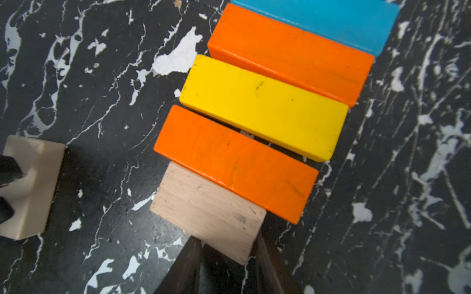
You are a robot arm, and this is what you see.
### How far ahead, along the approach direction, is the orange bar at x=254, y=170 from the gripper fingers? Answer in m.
Roughly 0.012m.

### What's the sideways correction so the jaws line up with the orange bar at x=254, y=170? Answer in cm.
Right 1.3cm.

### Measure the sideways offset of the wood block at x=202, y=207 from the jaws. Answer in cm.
Left 1.5cm.

